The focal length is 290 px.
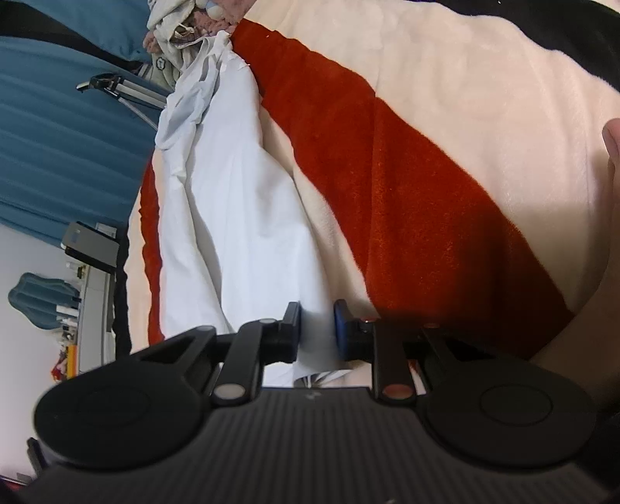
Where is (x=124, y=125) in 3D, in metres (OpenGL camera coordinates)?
(-1.161, 0.701, -1.368)

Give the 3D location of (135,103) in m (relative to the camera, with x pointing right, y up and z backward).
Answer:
(-0.973, 0.745, -1.211)

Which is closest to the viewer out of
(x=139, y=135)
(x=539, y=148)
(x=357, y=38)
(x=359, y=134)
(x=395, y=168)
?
(x=539, y=148)

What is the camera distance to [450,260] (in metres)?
0.133

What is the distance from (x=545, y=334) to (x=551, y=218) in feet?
0.178

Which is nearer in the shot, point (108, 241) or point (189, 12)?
point (189, 12)

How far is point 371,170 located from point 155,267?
0.425 m

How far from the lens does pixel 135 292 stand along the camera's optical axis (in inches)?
20.45

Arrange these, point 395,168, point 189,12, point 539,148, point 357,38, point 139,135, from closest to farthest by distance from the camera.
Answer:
point 539,148, point 395,168, point 357,38, point 189,12, point 139,135

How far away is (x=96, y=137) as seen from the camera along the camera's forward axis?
1.315 metres

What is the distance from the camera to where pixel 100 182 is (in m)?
1.500

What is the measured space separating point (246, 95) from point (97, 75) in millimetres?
1397

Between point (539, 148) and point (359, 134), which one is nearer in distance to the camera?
point (539, 148)

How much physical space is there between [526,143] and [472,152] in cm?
3.2

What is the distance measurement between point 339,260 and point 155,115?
161.9cm

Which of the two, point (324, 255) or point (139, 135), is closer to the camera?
point (324, 255)

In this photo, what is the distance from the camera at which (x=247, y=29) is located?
1.525 feet

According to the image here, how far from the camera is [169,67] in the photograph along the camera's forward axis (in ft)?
3.626

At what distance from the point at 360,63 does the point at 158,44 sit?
130.1 cm

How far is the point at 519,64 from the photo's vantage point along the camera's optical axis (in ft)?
0.389

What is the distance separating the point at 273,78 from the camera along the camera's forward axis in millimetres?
312

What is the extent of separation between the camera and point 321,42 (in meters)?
0.288

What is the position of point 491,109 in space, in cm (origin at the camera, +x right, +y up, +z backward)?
(10.2, 7.5, -13.0)
